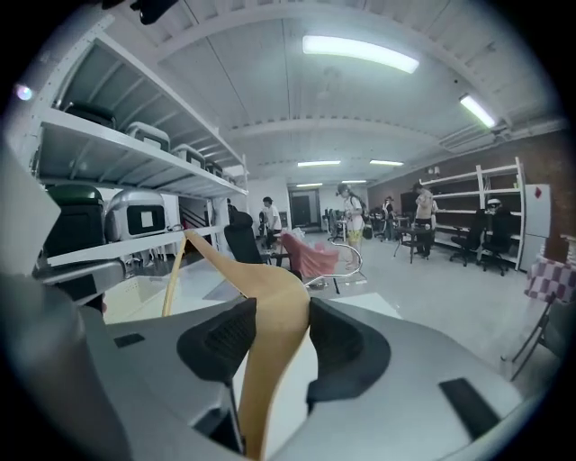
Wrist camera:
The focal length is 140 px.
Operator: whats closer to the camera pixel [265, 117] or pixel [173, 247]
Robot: pixel [265, 117]
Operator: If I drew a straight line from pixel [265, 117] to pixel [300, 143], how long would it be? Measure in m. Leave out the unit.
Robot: 1.21
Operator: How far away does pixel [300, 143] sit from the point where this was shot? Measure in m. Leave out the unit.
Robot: 2.91
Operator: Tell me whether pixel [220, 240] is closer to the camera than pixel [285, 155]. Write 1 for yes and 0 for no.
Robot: 1
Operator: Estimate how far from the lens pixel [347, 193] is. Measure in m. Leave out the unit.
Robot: 2.17
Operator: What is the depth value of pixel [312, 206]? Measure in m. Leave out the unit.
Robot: 4.99
